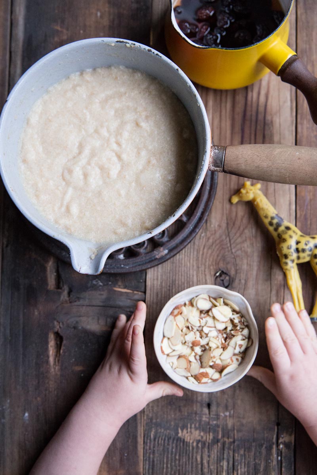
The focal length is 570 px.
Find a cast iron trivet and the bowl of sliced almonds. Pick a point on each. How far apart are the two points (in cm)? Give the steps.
Cast iron trivet: at (153, 244), depth ≈ 52.3 cm
Bowl of sliced almonds: at (205, 338), depth ≈ 50.8 cm
Offset in the image plane ≈ 9.6 cm
Depth offset = 52.3 - 50.8 = 1.5 cm
Total distance = sqrt(offset in the image plane^2 + depth offset^2) = sqrt(9.6^2 + 1.5^2) = 9.7 cm
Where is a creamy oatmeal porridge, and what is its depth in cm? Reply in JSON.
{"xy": [107, 153], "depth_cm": 46.4}
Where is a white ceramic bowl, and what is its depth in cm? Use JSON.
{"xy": [248, 351], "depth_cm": 50.7}
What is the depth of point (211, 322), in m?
0.51
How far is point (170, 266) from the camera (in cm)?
52.9
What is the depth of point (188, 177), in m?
0.46
